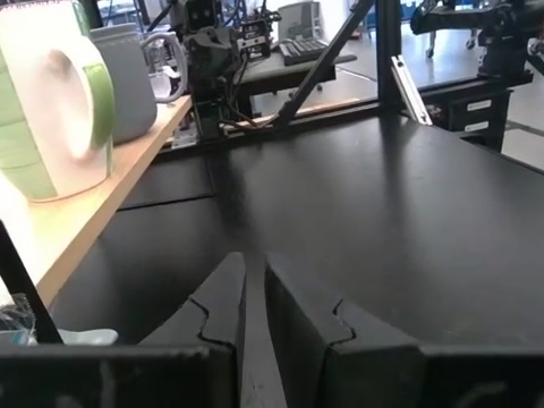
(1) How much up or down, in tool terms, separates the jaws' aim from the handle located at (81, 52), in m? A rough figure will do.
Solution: 0.07 metres up
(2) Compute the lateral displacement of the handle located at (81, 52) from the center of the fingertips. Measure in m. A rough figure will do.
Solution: 0.08 metres to the left
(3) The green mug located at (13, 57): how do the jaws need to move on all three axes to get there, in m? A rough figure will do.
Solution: 0.11 metres to the left, 0.06 metres up, 0.09 metres forward
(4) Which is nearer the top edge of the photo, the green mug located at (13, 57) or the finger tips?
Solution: the green mug located at (13, 57)
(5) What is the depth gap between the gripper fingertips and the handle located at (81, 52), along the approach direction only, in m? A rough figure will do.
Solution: 0.09 metres
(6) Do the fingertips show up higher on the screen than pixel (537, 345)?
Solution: yes
